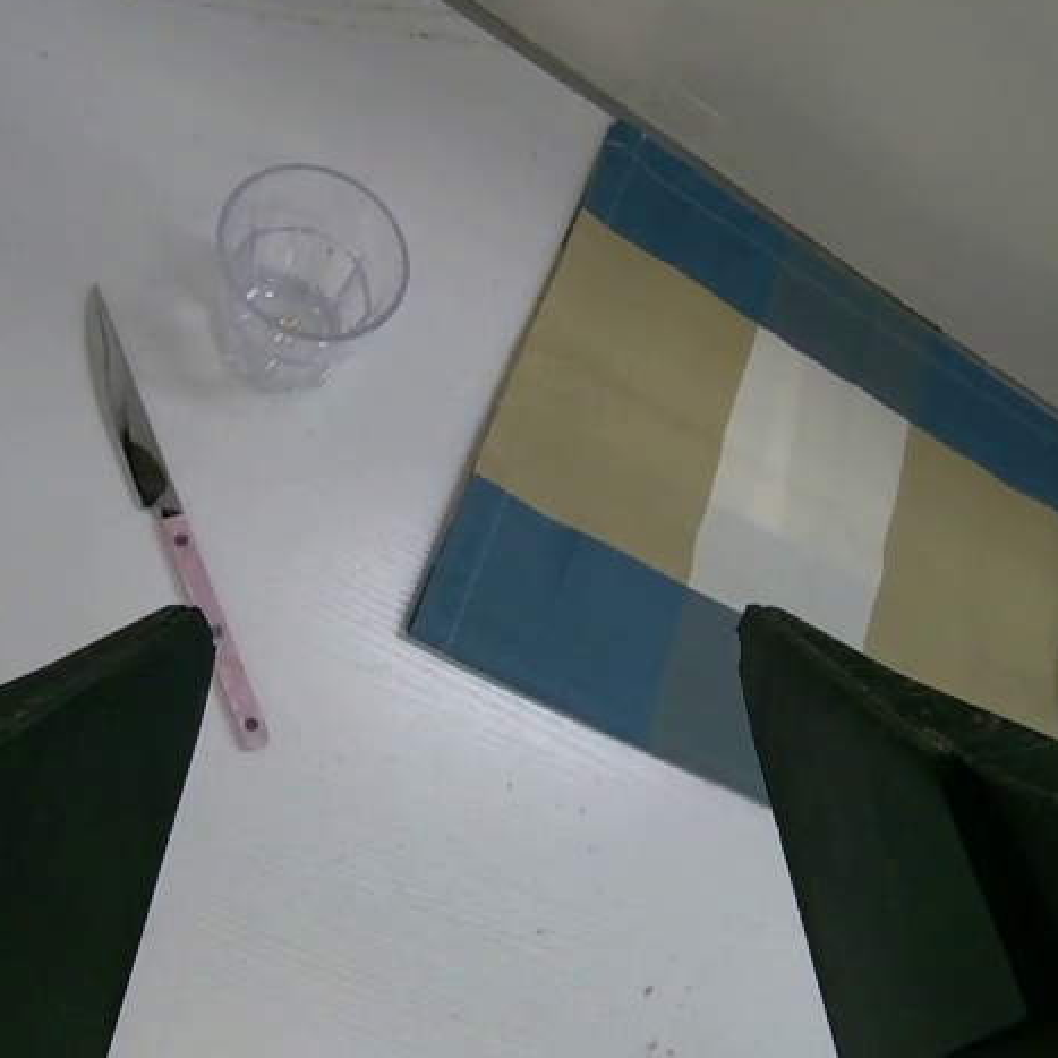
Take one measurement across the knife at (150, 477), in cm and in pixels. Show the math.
Real span: about 22.3 cm
Edge pixels: (86, 311), (254, 748)
Span in pixels = sqrt((254 - 86)^2 + (748 - 311)^2) = 468 px
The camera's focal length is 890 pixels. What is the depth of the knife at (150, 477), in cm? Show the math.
Distance from the camera = focal length * real span / span in pixels = 890 * 22.3 / 468 = 42.4 cm
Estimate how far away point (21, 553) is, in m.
0.39
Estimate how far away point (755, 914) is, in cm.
49.3
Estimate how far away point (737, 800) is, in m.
0.50
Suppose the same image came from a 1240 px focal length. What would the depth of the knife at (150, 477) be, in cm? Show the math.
Distance from the camera = focal length * real span / span in pixels = 1240 * 22.3 / 468 = 59.1 cm
